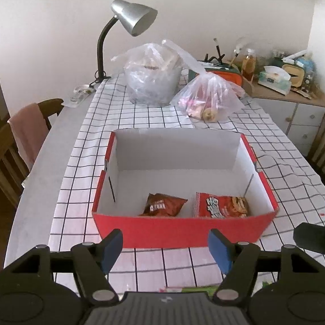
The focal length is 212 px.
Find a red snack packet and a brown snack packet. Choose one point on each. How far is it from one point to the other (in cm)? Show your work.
Red snack packet: pixel (221, 206), depth ≈ 38.7 cm
Brown snack packet: pixel (162, 204), depth ≈ 35.7 cm
Offset in the image plane ≈ 11.0 cm
Depth offset = 38.7 − 35.7 = 3.0 cm
Distance = √(offset in the image plane² + depth offset²) = √(11.0² + 3.0²) = 11.4 cm
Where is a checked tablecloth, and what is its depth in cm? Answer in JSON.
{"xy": [154, 118], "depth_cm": 66.1}
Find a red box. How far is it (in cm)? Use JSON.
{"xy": [184, 231], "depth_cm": 30.3}
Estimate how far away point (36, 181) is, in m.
0.46
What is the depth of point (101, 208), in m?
0.30
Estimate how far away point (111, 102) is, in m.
0.74
